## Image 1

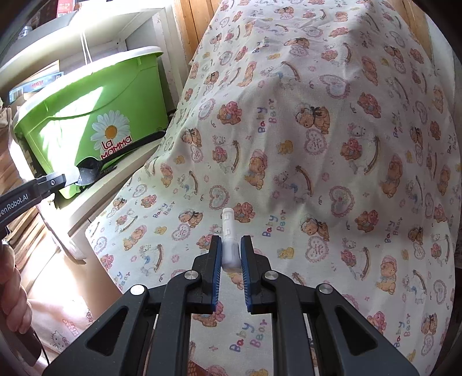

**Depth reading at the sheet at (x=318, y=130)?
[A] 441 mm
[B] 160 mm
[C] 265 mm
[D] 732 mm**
B

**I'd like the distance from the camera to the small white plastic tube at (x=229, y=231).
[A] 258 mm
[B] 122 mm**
B

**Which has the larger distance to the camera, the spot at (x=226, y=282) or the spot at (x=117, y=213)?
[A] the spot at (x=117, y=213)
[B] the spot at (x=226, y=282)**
A

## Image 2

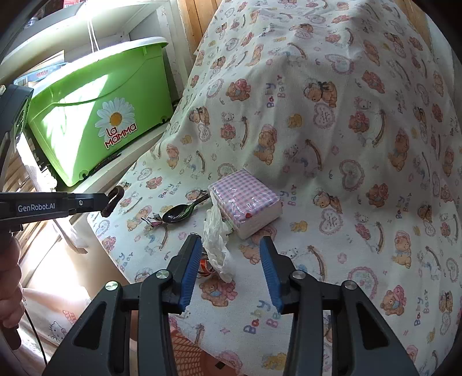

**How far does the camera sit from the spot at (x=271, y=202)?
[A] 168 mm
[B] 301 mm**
A

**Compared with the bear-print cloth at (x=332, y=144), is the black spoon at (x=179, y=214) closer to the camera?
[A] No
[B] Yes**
A

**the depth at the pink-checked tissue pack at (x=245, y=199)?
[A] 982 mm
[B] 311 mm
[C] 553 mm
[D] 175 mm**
D

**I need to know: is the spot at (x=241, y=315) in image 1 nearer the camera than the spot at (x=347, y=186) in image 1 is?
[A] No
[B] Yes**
B

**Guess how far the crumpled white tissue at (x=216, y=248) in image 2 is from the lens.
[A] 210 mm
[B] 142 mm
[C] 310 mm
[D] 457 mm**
B

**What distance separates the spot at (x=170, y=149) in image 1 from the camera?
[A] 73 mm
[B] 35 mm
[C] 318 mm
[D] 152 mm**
C

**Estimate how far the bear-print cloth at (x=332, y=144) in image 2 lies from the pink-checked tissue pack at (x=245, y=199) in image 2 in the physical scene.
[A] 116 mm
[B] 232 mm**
A

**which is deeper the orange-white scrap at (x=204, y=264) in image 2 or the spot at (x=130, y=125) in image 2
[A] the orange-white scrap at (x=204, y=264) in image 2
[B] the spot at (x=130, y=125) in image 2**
B

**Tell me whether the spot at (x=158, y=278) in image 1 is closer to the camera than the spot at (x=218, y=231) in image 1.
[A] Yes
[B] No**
A

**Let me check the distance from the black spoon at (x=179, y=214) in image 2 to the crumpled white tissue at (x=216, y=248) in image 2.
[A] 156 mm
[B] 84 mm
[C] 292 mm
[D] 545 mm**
B

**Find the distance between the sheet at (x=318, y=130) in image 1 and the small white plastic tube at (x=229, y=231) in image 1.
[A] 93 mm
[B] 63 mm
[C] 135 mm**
C

